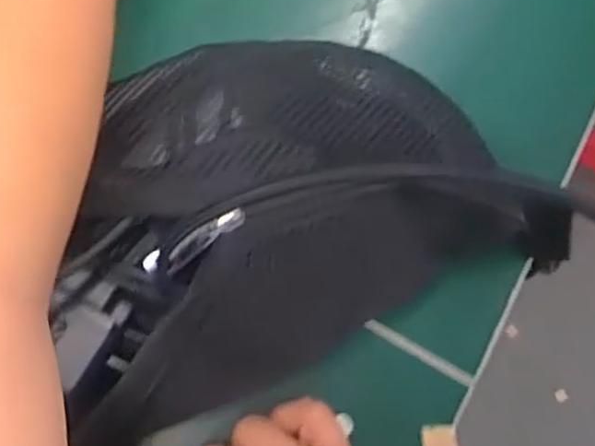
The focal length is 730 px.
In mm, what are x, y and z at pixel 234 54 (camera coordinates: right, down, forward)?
(-30, -80, 339)

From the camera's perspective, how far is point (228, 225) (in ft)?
0.96

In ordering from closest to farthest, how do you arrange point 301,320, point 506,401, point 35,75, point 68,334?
point 35,75 < point 68,334 < point 301,320 < point 506,401

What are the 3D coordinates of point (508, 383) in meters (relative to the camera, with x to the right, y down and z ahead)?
(0.303, 0.232, 1.159)

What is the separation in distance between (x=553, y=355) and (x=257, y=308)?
0.98 meters

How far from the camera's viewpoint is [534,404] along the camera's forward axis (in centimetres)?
117.0

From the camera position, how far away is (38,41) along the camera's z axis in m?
0.22

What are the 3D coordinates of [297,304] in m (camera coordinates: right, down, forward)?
(-0.001, 0.034, 0.317)

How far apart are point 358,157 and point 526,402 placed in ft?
3.04

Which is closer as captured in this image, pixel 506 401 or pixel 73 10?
pixel 73 10

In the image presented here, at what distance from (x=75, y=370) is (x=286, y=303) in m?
0.09

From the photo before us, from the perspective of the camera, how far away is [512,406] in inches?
45.81

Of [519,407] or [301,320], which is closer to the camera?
[301,320]

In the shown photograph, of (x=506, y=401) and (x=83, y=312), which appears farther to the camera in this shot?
(x=506, y=401)

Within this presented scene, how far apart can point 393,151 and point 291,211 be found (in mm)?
69

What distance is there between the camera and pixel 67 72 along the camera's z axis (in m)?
0.24

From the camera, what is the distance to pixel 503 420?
1.15 metres

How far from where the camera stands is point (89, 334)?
0.28 meters

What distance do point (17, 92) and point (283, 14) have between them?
0.39 m

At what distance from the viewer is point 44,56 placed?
0.22m

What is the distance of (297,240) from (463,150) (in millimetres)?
101

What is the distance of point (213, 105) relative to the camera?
335mm

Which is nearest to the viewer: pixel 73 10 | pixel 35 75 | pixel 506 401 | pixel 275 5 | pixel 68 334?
pixel 35 75
